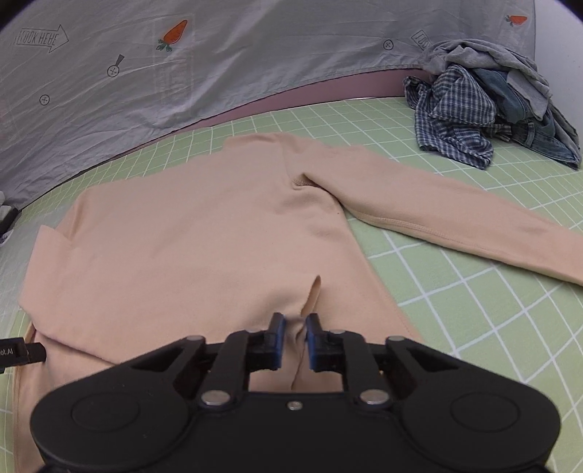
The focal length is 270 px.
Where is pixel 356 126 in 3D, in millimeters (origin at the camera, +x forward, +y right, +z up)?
(386, 91, 196)

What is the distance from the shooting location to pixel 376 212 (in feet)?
0.734

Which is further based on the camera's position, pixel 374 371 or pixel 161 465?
pixel 374 371

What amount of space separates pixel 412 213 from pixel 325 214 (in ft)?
0.248

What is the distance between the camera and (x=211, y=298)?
18.5 cm

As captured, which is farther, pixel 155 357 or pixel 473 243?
pixel 473 243

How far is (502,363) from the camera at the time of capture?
130 millimetres

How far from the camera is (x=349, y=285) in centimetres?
18.7

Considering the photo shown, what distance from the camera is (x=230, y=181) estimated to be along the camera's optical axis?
30.5 cm

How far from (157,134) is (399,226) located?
482 millimetres

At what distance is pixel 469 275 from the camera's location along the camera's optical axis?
0.596 ft

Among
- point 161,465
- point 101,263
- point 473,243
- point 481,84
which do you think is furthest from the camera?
point 481,84

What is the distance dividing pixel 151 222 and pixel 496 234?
35.1 cm

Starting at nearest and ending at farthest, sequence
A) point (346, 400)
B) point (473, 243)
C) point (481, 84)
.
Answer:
point (346, 400), point (473, 243), point (481, 84)

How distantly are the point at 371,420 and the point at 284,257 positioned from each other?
172 millimetres

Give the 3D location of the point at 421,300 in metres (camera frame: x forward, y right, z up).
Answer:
(0.174, 0.086, -0.033)

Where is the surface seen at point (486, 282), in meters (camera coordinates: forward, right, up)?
(0.174, 0.147, -0.023)

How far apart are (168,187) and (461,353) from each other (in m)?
0.357

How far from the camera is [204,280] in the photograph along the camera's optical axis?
198 mm

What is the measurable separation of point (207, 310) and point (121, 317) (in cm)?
7.8

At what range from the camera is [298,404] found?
0.178 ft

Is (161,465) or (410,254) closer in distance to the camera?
(161,465)

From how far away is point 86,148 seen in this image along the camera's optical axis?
0.427m
